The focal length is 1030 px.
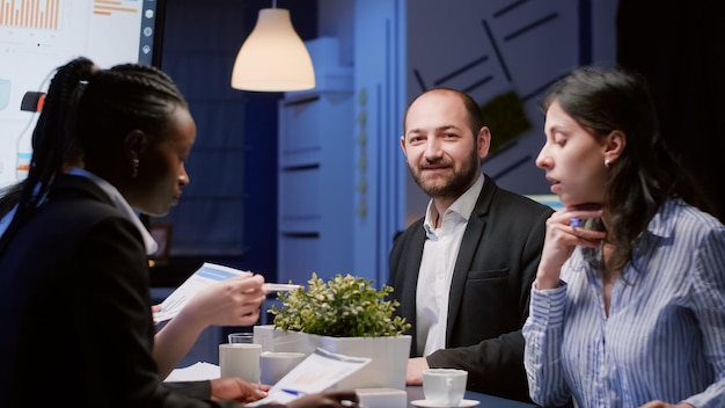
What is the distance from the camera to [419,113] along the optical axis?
3.21 meters

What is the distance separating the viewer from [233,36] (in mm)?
7449

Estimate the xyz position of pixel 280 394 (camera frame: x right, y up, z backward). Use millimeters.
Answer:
(-141, -328, -1766)

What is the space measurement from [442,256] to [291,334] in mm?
1069

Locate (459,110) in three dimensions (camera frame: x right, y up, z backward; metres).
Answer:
(0.30, 0.29, -3.19)

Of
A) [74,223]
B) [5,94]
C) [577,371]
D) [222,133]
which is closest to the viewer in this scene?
[74,223]

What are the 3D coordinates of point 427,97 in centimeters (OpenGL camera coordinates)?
(21, 33, -322)

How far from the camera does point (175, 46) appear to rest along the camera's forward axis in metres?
7.34

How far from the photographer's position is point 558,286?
7.30 ft

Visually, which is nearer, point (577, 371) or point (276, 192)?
point (577, 371)

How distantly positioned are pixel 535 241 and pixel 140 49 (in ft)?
4.03

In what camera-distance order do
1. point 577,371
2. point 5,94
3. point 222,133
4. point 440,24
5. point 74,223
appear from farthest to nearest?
point 222,133 > point 440,24 > point 5,94 > point 577,371 > point 74,223

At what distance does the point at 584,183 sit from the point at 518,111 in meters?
4.26

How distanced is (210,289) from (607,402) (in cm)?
85

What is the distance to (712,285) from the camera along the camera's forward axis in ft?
6.53

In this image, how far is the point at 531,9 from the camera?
6.49m

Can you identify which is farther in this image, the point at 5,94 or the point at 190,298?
the point at 5,94

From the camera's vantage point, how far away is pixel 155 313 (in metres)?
2.28

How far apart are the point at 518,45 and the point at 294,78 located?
164 cm

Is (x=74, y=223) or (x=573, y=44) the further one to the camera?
(x=573, y=44)

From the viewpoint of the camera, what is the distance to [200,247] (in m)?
7.30

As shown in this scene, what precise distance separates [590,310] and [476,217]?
919 mm

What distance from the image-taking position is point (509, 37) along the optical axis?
21.0 feet
